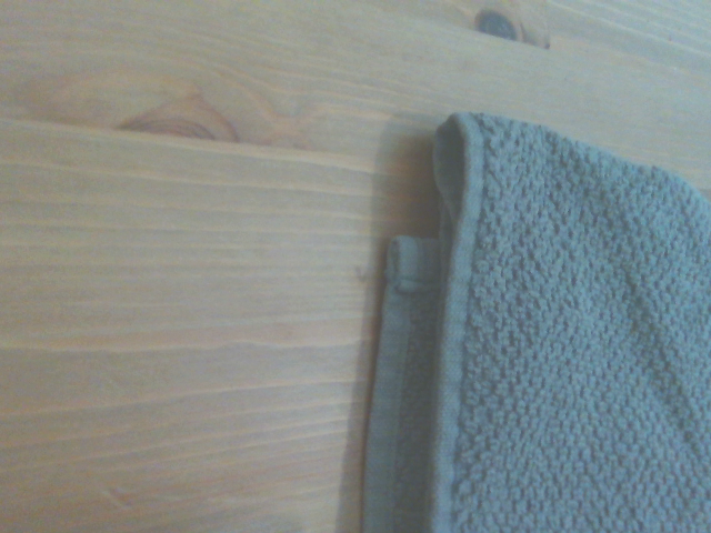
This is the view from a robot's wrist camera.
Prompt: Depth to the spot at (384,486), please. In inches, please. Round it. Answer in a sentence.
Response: From the viewpoint of this photo, the spot at (384,486) is 7 inches away.

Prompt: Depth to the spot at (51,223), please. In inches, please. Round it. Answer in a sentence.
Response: The camera sees the spot at (51,223) at a depth of 6 inches.

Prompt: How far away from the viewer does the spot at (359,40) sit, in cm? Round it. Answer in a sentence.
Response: The distance from the camera to the spot at (359,40) is 20 centimetres.

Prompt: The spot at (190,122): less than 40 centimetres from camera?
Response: Yes.

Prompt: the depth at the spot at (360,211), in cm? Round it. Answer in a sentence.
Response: The spot at (360,211) is at a depth of 20 centimetres.

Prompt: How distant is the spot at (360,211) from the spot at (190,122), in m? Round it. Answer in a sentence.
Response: A straight line from the spot at (190,122) to the spot at (360,211) would be 0.05 metres long.

